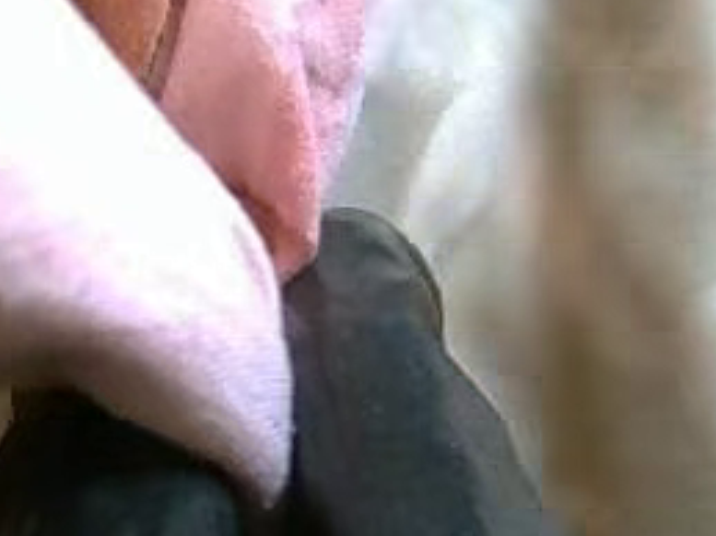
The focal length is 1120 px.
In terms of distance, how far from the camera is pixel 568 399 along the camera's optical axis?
12.5cm

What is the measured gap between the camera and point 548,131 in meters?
0.13

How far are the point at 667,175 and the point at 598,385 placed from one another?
2.4 cm

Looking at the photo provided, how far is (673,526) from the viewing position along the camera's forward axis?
12.2 cm

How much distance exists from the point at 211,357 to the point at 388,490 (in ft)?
0.04

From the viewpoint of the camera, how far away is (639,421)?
123 mm

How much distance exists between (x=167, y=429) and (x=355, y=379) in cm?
1.2

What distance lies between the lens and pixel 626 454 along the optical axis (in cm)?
12.3

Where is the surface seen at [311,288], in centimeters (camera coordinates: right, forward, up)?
(-0.3, 7.5, -0.1)

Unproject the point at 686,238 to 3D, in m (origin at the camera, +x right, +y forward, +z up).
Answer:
(0.035, 0.127, 0.003)

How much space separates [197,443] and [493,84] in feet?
0.23

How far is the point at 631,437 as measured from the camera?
0.12 metres

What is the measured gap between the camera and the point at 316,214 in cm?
8.2

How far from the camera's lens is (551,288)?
0.411ft

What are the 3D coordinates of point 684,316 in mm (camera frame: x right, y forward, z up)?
(34, 125, -6)

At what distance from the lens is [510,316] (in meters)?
0.12
